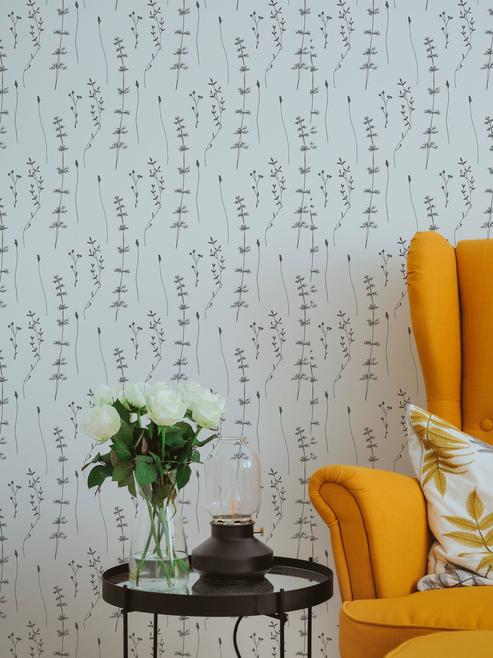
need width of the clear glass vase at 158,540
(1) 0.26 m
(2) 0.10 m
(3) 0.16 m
(2) 0.10 m
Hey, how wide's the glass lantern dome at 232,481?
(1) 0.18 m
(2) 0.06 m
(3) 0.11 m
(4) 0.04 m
(3) 0.11 m
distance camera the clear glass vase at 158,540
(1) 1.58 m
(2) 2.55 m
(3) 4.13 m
(1) 1.58 m
